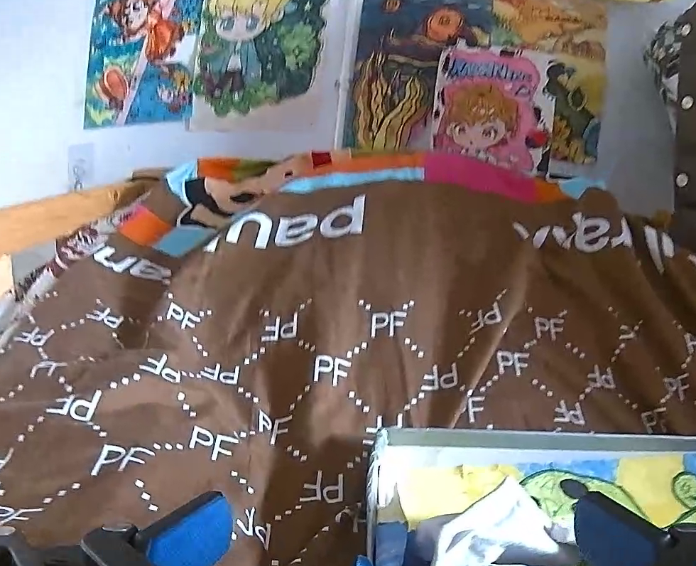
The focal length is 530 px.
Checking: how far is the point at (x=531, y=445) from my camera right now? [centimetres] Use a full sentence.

The image puts the point at (x=531, y=445) at a depth of 38 cm.

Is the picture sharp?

It is somewhat soft and grainy, though the larger letters are still readable.

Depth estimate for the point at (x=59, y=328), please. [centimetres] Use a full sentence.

Along the camera's viewing axis, the point at (x=59, y=328) is 43 cm out.

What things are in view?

A patterned brown blanket, wall pictures, an open box holding a crumpled white item, a wooden edge at the left, dark buttoned clothing at the right, and blue gripper pads.

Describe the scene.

A brown cover with white lettering is spread over what looks like a bed, with colorful pictures on the wall behind it. In front is an open box with a painted-looking interior and something white and crumpled inside. Dark gripper parts with blue pads show at the bottom edge.

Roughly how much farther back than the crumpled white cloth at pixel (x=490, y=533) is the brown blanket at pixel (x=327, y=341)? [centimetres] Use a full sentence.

The brown blanket at pixel (x=327, y=341) is more remote from the camera than the crumpled white cloth at pixel (x=490, y=533) by 20 cm.

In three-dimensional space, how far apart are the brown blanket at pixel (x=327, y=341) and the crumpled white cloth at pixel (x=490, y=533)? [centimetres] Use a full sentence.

The distance from the brown blanket at pixel (x=327, y=341) to the crumpled white cloth at pixel (x=490, y=533) is 24 cm.

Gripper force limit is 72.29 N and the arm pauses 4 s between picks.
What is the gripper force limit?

The gripper force limit is 72.29 N.

